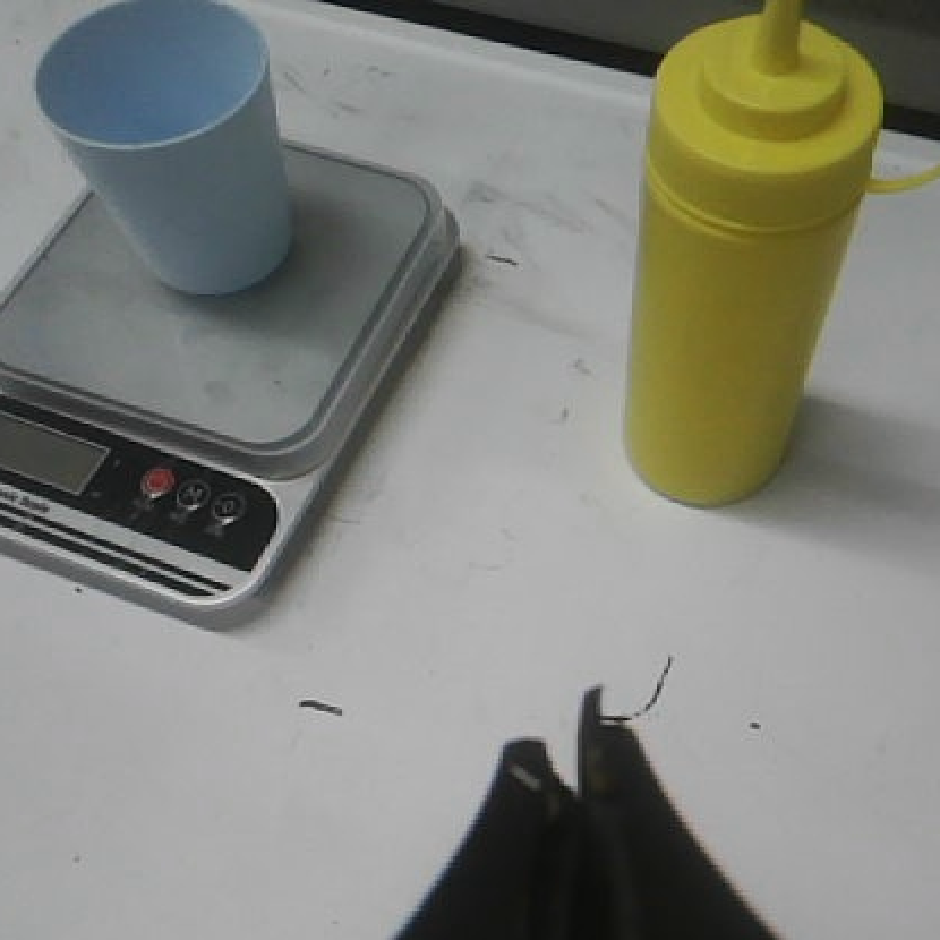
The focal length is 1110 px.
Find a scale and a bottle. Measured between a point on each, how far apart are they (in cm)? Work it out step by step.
Scale: at (143, 440), depth ≈ 40.8 cm
Bottle: at (764, 107), depth ≈ 27.9 cm
Gap across the image ≈ 21.5 cm
Depth gap = 40.8 - 27.9 = 12.9 cm
Total distance = √(gap across the image² + depth gap²) = √(21.5² + 12.9²) = 25.1 cm
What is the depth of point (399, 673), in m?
0.39
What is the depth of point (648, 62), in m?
0.55
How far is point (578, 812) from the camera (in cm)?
9.5
